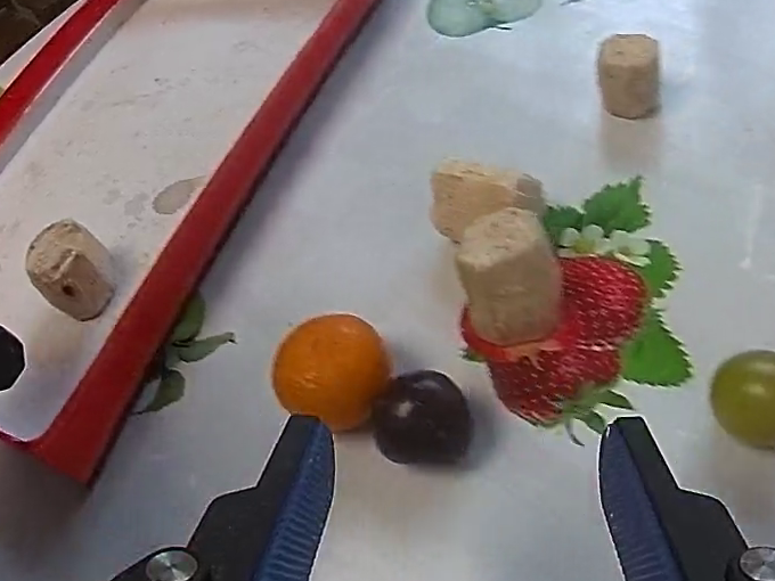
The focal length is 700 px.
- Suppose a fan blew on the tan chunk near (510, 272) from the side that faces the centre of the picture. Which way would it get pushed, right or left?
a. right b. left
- a. right
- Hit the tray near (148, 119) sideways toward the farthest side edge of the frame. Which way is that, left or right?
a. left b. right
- b. right
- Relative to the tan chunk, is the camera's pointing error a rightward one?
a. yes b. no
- b. no
